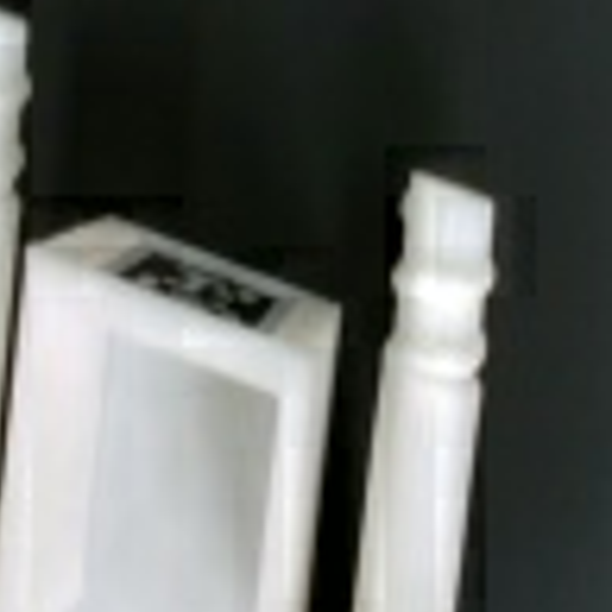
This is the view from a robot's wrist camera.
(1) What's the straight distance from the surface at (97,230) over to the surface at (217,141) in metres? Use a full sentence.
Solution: The vector from the surface at (97,230) to the surface at (217,141) has a length of 0.021 metres.
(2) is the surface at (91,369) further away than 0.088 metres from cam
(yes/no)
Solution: yes
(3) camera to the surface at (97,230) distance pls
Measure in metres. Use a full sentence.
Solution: The surface at (97,230) has a depth from the camera of 0.154 metres.
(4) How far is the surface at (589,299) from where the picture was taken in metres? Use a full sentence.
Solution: Judging by eye, the surface at (589,299) is 0.154 metres from the camera.
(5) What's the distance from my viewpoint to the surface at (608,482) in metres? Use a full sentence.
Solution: The surface at (608,482) sits 0.156 metres from the camera.
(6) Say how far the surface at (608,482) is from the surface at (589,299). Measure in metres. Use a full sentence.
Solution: The surface at (608,482) and the surface at (589,299) sit about 0.017 metres from each other.
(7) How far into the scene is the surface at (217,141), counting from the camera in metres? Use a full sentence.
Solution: Along the camera's viewing axis, the surface at (217,141) is 0.162 metres out.
